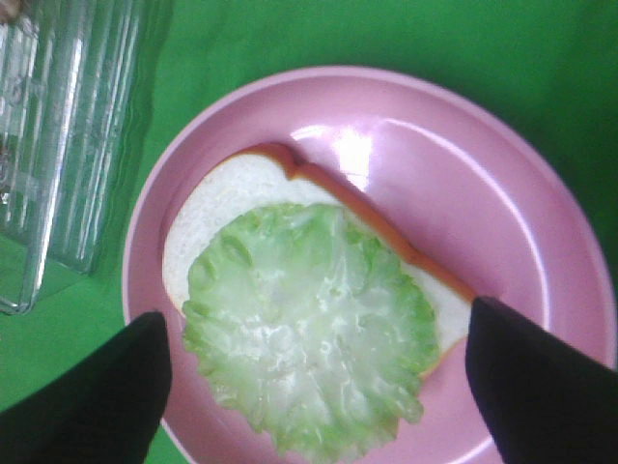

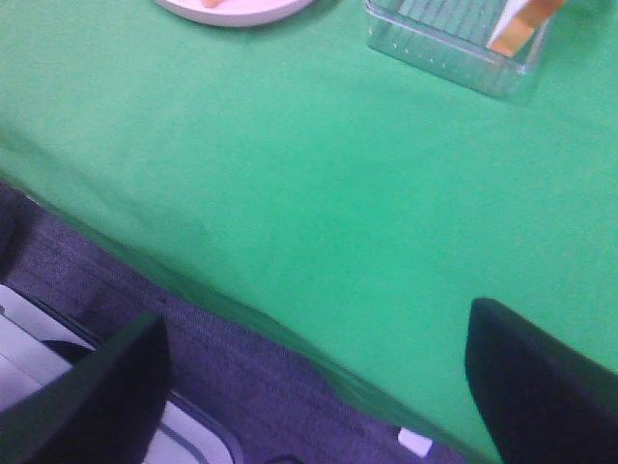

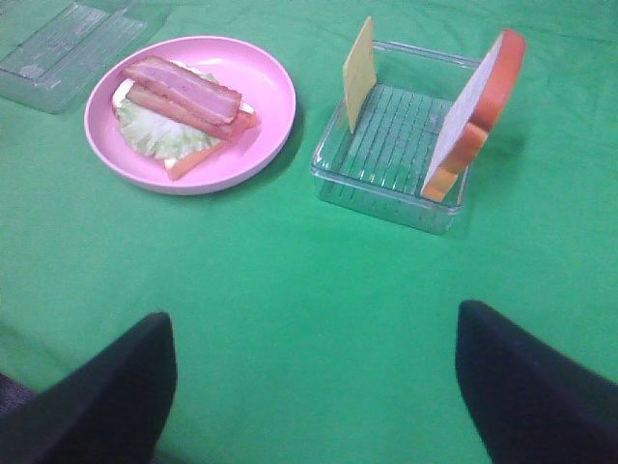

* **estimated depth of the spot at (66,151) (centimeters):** 48.0
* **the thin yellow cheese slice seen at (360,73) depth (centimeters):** 49.5
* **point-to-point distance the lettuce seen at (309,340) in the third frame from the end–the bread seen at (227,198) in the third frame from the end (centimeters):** 7.6
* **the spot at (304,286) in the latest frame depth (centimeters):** 40.0
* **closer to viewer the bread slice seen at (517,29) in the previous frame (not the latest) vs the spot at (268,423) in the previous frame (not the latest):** bread slice seen at (517,29) in the previous frame (not the latest)
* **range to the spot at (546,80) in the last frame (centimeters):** 54.9
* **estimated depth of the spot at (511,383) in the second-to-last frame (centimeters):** 9.7
